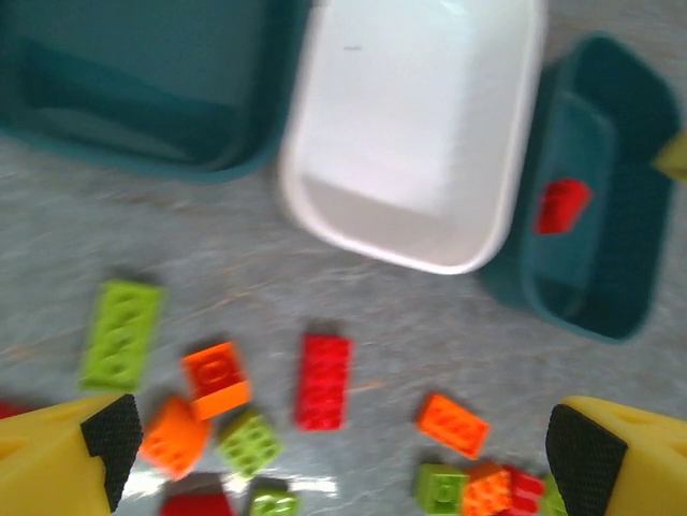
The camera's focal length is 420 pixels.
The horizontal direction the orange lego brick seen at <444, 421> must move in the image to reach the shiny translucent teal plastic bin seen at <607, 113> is right.
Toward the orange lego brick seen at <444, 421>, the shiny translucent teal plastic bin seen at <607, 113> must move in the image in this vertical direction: down.
